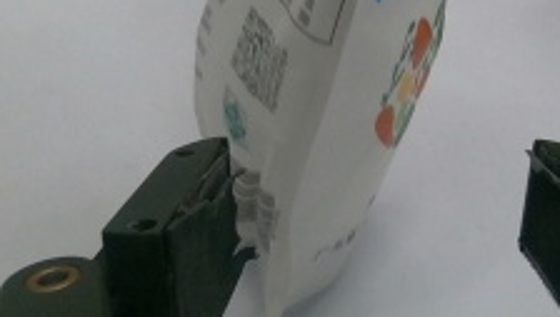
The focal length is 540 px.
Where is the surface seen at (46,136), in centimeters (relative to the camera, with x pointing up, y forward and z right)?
(0.7, 19.7, -7.9)

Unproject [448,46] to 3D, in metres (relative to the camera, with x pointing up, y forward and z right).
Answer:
(0.058, 0.277, 0.088)

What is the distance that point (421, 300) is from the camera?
17.0 centimetres

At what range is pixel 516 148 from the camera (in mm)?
229

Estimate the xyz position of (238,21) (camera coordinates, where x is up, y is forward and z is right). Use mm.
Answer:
(31, 126, -9)

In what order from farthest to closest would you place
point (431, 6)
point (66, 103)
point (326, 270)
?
point (66, 103) > point (326, 270) > point (431, 6)

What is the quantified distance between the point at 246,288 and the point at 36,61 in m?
0.126

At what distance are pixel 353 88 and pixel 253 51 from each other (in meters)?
0.024

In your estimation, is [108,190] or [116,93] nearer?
[108,190]

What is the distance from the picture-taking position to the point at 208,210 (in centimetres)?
9.2

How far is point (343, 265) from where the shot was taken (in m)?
0.174

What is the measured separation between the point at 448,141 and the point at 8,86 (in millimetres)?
171

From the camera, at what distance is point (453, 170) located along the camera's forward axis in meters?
0.213

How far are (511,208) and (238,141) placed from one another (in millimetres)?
127

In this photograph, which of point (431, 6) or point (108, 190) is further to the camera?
point (108, 190)

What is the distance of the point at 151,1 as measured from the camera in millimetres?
262

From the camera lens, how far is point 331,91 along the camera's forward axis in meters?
0.105

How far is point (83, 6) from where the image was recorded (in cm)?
25.1

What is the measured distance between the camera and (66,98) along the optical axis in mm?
211

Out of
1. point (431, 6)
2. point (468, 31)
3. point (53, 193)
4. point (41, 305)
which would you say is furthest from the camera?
point (468, 31)

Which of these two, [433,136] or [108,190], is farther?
[433,136]

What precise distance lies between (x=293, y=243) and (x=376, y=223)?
71mm

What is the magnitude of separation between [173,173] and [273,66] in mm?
33
